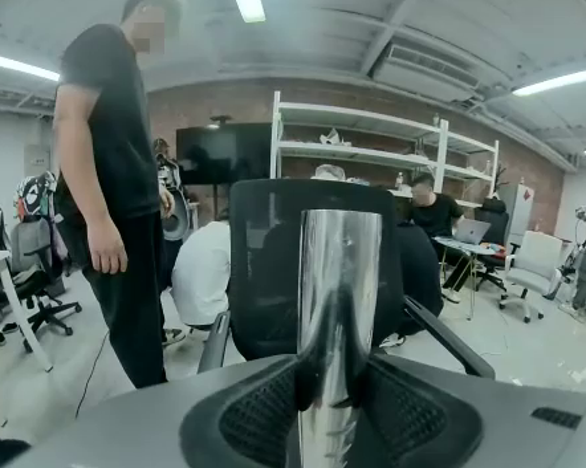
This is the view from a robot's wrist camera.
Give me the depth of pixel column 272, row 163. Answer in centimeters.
217.0

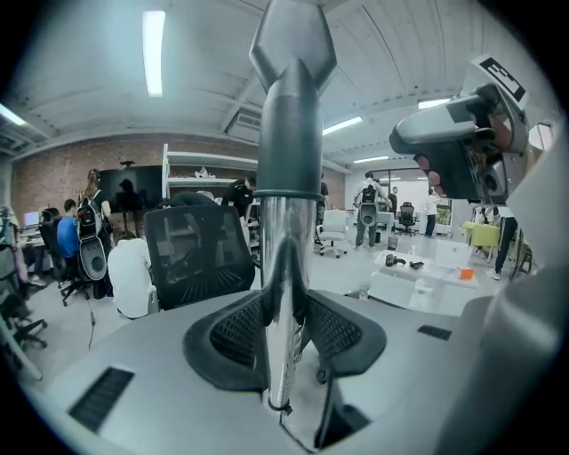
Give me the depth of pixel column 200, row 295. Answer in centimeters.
55.6

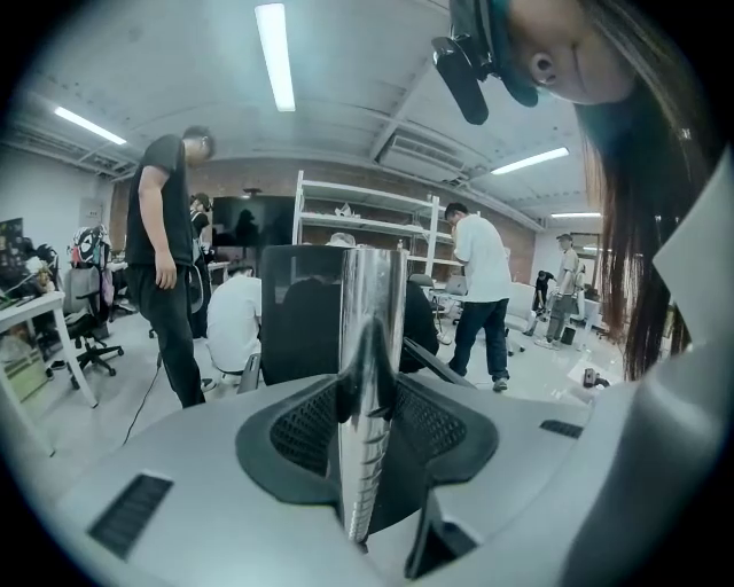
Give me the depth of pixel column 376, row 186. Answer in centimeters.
285.6

